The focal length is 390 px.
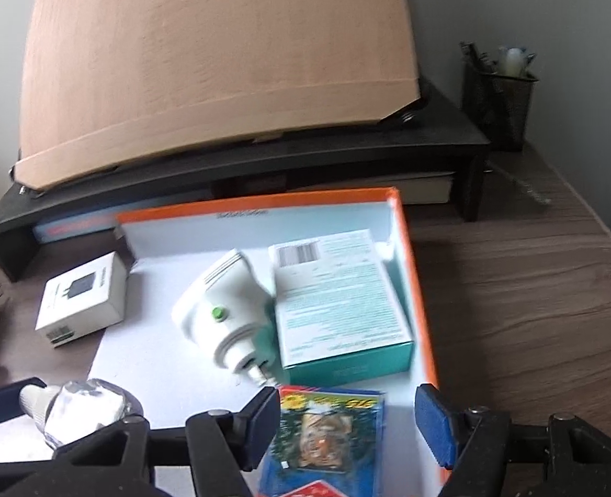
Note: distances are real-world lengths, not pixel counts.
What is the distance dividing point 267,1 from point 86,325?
0.303 metres

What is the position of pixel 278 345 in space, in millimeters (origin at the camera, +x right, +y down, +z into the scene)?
(-16, 55, 220)

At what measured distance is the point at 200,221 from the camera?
302 mm

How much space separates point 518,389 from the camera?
19.7 centimetres

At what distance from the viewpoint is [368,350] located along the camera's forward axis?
19.8cm

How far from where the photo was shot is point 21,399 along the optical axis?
0.153m

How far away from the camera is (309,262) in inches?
9.84

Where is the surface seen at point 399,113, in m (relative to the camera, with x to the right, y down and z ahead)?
(0.072, -0.108, 0.291)

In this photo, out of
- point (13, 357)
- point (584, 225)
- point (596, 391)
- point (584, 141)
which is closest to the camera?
point (596, 391)

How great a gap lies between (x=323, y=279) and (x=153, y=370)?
0.128 m

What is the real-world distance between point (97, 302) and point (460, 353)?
0.841 feet

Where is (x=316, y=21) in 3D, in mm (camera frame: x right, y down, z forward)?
(4, -195, 295)

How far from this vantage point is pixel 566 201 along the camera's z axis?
0.333 meters

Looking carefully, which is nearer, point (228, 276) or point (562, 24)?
point (228, 276)

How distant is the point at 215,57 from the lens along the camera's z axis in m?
0.301

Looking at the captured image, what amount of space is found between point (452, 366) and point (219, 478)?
0.190m

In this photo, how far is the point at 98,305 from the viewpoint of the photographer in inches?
10.28

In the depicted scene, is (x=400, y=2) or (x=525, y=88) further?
(x=525, y=88)

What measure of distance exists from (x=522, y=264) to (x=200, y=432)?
27.5 centimetres

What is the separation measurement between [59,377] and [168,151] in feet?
0.646

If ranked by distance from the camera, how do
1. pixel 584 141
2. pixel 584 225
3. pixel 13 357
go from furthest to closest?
pixel 584 141 > pixel 584 225 > pixel 13 357

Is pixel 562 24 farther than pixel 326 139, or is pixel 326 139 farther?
pixel 562 24

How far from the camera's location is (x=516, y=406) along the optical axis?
0.188 meters
